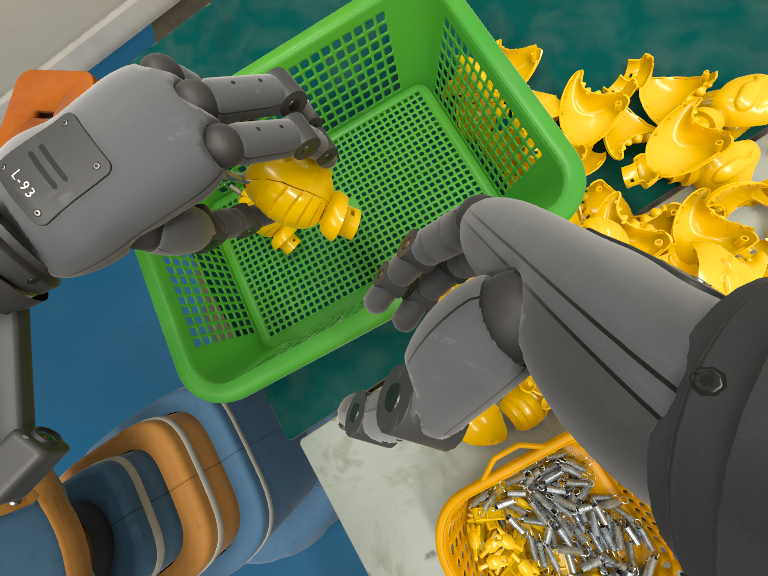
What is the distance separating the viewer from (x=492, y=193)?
38.4cm

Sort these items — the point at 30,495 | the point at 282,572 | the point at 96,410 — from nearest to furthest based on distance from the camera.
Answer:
1. the point at 30,495
2. the point at 282,572
3. the point at 96,410

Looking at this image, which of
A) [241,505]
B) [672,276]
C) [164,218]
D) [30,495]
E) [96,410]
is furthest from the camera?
[96,410]

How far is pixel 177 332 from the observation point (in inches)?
12.45

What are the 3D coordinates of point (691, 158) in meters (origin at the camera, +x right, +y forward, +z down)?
(0.289, 0.324, -0.122)

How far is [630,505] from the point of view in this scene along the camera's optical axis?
1.024 feet

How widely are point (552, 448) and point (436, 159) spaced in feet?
1.028

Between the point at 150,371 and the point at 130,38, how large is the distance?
55.45 inches

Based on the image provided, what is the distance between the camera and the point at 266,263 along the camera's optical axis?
415 mm

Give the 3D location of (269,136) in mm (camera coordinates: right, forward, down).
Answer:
(-55, 166, -73)

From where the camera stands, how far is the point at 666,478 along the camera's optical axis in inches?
1.99

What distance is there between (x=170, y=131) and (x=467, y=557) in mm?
384

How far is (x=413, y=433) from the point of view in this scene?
104mm

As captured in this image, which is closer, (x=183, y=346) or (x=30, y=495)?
(x=183, y=346)

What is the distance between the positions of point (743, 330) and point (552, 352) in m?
0.027

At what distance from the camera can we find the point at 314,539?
0.874 m

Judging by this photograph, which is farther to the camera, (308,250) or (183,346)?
(308,250)

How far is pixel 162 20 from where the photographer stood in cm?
145.8

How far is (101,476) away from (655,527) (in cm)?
67.3

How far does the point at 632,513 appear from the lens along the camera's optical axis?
31.5 centimetres

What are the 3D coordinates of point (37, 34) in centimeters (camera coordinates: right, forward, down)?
(-132.3, 131.6, -96.8)

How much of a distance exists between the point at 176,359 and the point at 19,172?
0.208 m

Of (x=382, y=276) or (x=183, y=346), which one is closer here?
(x=382, y=276)
